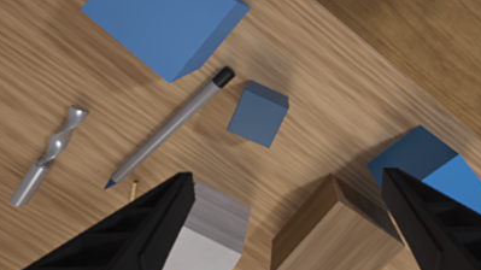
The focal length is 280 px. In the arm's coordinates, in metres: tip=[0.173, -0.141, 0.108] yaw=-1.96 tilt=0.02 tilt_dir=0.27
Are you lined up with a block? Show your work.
Block: at (259, 113)
Spot straight below the gripper: (287, 109)
Gap right in the image ≈ -0.017 m
Gap up in the image ≈ -0.003 m
Image right, in the arm's axes = (cos(yaw), sin(yaw)) = (cos(-1.96), sin(-1.96)) = (-0.379, -0.925)
Image up, in the arm's axes = (-sin(yaw), cos(yaw)) = (0.925, -0.379)
Move = gap right · image right + gap up · image up = -0.017 · (-0.379, -0.925) + (-0.003) · (0.925, -0.379) = (0.004, 0.017) m
Target = tip + move = (0.173, -0.141) + (0.004, 0.017) = (0.177, -0.124) m
Distance to move = √(0.004² + 0.017²) = 0.017 m
Lined up (within 0.02 m)? 0.017 < 0.02, so yes
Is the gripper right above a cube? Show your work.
Cube: at (206, 245)
Spot straight below the gripper: (287, 109)
Gap right in the image ≈ -0.052 m
Gap up in the image ≈ -0.083 m
Image right, in the arm's axes = (cos(yaw), sin(yaw)) = (cos(-1.96), sin(-1.96)) = (-0.379, -0.925)
Image up, in the arm's axes = (-sin(yaw), cos(yaw)) = (0.925, -0.379)
Move = gap right · image right + gap up · image up = -0.052 · (-0.379, -0.925) + (-0.083) · (0.925, -0.379) = (-0.057, 0.080) m
Target = tip + move = (0.173, -0.141) + (-0.057, 0.080) = (0.116, -0.061) m
Distance to move = √((-0.057)² + 0.080²) = 0.098 m
Lined up (within 0.02 m)? 0.098 ≥ 0.02, so no
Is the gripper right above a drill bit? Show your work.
Drill bit: at (47, 162)
Spot straight below the gripper: (287, 109)
Gap right in the image ≈ -0.179 m
Gap up in the image ≈ -0.044 m
Image right, in the arm's axes = (cos(yaw), sin(yaw)) = (cos(-1.96), sin(-1.96)) = (-0.379, -0.925)
Image up, in the arm's axes = (-sin(yaw), cos(yaw)) = (0.925, -0.379)
Move = gap right · image right + gap up · image up = -0.179 · (-0.379, -0.925) + (-0.044) · (0.925, -0.379) = (0.027, 0.182) m
Target = tip + move = (0.173, -0.141) + (0.027, 0.182) = (0.200, 0.041) m
Distance to move = √(0.027² + 0.182²) = 0.184 m
Lined up (within 0.02 m)? 0.184 ≥ 0.02, so no
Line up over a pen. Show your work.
Pen: at (171, 125)
Spot straight below the gripper: (287, 109)
Gap right in the image ≈ -0.082 m
Gap up in the image ≈ -0.017 m
Image right, in the arm's axes = (cos(yaw), sin(yaw)) = (cos(-1.96), sin(-1.96)) = (-0.379, -0.925)
Image up, in the arm's axes = (-sin(yaw), cos(yaw)) = (0.925, -0.379)
Move = gap right · image right + gap up · image up = -0.082 · (-0.379, -0.925) + (-0.017) · (0.925, -0.379) = (0.015, 0.082) m
Target = tip + move = (0.173, -0.141) + (0.015, 0.082) = (0.188, -0.059) m
Distance to move = √(0.015² + 0.082²) = 0.083 m
Lined up already (within 0.02 m)? 0.083 ≥ 0.02, so no
